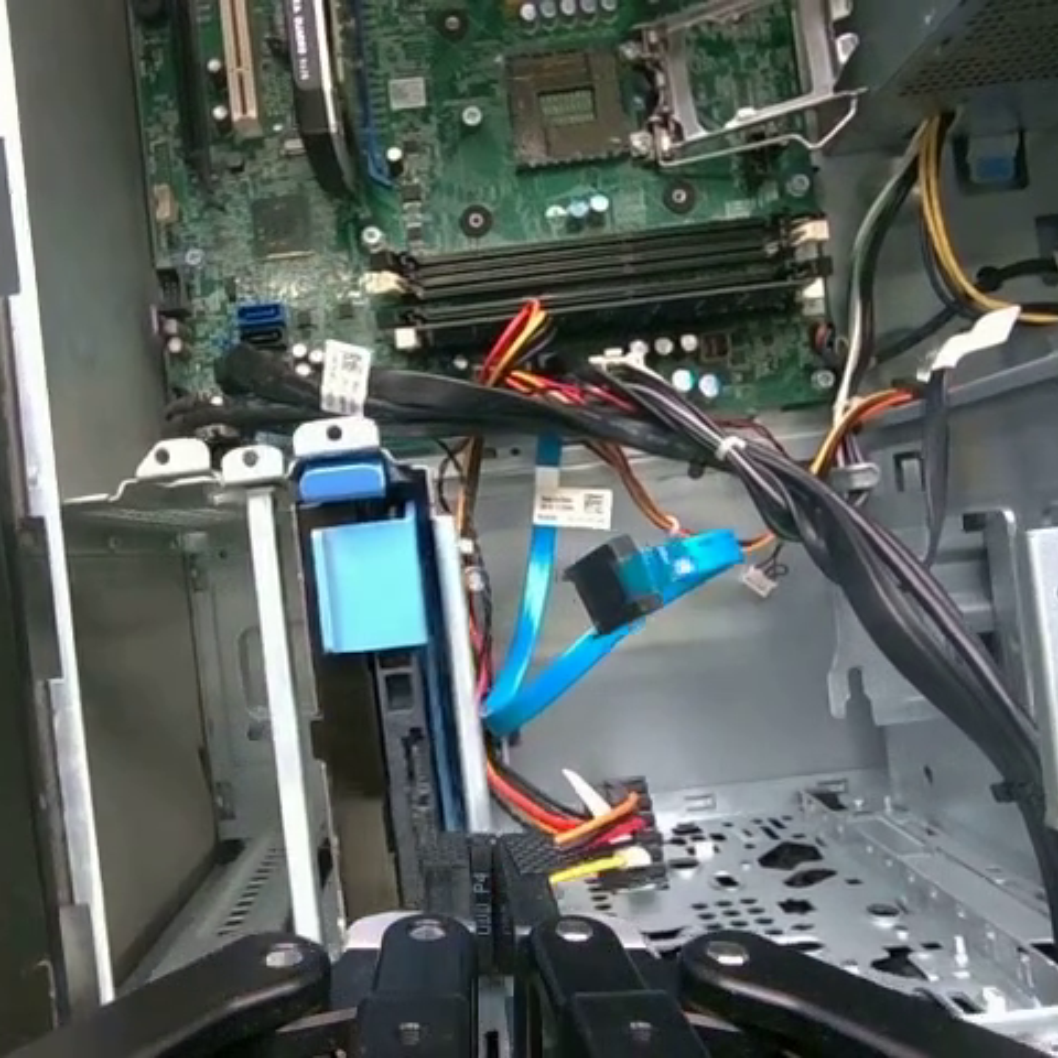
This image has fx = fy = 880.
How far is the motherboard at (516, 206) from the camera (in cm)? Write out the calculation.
Actual size ≈ 24.4 cm
Edges: (150, 206), (816, 206)
Size in pixels = 816 − 150 = 666 px
Distance from the camera = focal length × actual size ÷ size in pixels = 880 × 24.4 ÷ 666 = 32.2 cm
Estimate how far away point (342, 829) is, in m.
0.18
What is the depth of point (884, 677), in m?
0.27
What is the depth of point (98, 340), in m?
0.26
